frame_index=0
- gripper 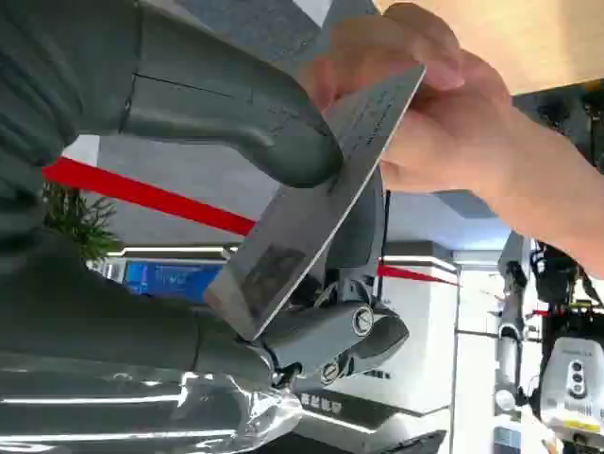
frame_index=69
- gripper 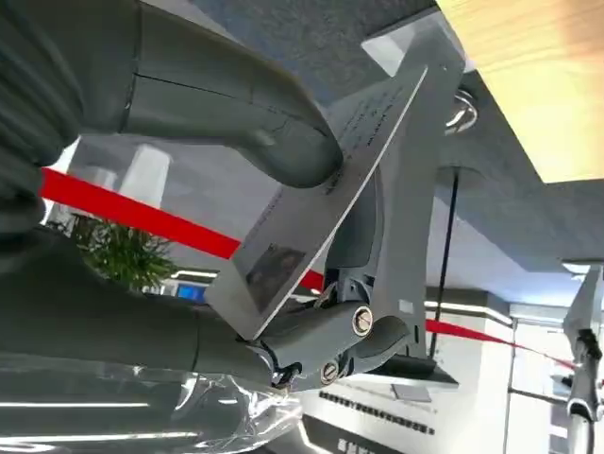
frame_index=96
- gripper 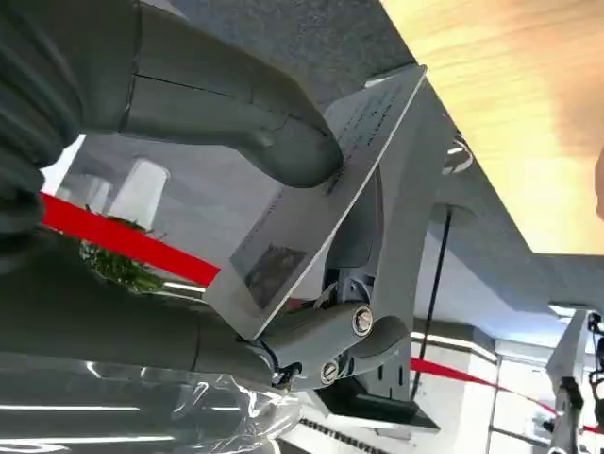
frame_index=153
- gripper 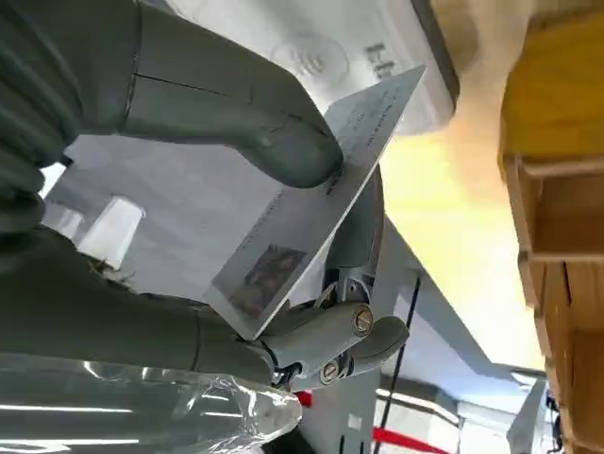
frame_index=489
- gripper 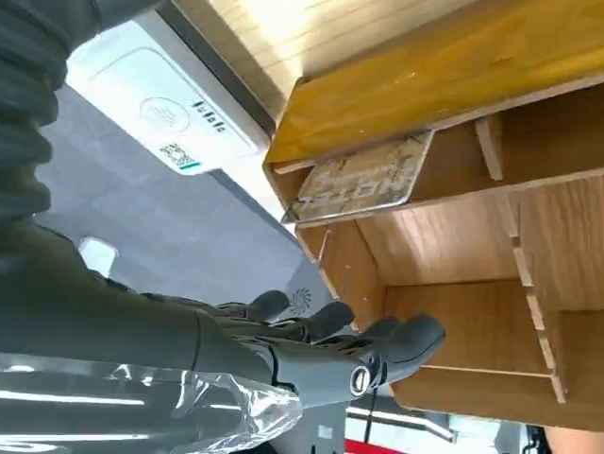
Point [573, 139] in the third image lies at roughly 29 centimeters from the camera.
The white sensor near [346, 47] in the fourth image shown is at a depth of 15 centimeters.
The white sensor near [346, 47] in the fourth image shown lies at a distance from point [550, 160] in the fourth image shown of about 8 centimeters.
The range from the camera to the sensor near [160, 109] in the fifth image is 24 centimeters.
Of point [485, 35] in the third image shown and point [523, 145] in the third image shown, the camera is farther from point [523, 145] in the third image shown.
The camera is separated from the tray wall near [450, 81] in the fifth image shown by 15 centimeters.
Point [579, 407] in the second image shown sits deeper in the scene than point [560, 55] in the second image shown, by 125 centimeters.
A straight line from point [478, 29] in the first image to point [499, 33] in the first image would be 2 centimeters long.
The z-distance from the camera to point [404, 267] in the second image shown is 110 centimeters.
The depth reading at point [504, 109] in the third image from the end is 28 centimeters.
